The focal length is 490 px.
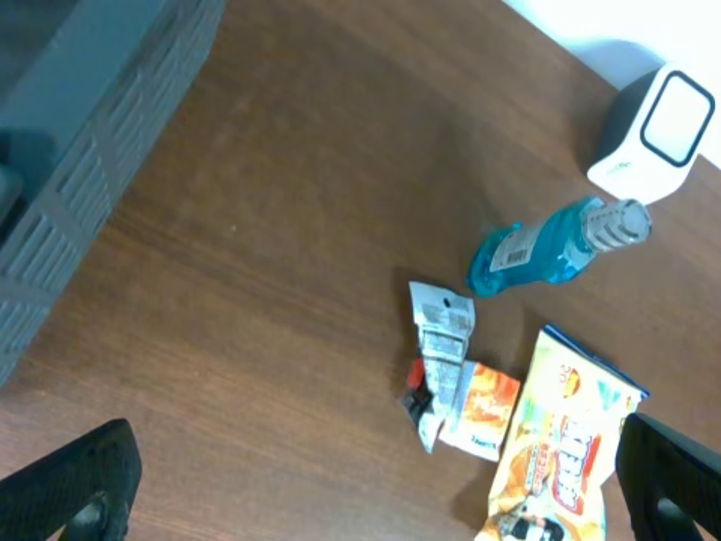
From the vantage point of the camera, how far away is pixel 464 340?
1.434 feet

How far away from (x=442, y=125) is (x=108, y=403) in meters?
0.377

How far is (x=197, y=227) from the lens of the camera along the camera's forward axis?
1.284 feet

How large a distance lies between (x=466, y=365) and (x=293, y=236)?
190 mm

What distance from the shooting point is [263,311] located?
0.399 meters

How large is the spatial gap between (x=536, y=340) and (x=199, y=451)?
1.071 feet

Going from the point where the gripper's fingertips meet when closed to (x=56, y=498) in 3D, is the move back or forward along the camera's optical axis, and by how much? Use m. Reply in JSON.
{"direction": "back", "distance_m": 0.021}

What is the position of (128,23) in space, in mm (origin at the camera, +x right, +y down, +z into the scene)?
(-82, -87, 174)

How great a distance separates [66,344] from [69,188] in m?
0.194

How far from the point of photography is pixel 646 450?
0.083 metres

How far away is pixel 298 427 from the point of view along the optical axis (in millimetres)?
395

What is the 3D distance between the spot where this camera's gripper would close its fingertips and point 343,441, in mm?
329

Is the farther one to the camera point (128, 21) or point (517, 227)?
point (517, 227)

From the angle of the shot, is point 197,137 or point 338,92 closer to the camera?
point 197,137

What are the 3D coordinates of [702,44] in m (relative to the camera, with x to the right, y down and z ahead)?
(0.358, -0.237, 0.490)

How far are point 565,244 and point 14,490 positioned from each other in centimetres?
34.3

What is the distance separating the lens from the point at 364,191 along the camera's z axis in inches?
17.49

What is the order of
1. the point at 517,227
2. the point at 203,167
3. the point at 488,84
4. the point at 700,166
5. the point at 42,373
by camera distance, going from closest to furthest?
the point at 42,373
the point at 203,167
the point at 517,227
the point at 488,84
the point at 700,166

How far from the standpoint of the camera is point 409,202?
45.8 cm

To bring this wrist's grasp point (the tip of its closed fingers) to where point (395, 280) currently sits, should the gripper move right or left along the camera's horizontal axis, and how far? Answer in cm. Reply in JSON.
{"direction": "right", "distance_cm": 2.9}

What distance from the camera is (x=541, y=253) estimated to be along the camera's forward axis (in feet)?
1.201

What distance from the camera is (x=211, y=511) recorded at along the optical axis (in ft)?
1.198

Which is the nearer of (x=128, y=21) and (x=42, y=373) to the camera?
(x=128, y=21)

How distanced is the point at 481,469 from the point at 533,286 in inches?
7.34

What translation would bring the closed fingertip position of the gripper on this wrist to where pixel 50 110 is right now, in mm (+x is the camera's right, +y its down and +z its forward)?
(-107, -87, 72)

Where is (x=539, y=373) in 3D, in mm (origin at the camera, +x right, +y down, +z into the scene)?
(170, 97, 452)

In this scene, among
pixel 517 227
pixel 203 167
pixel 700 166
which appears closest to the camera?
pixel 203 167
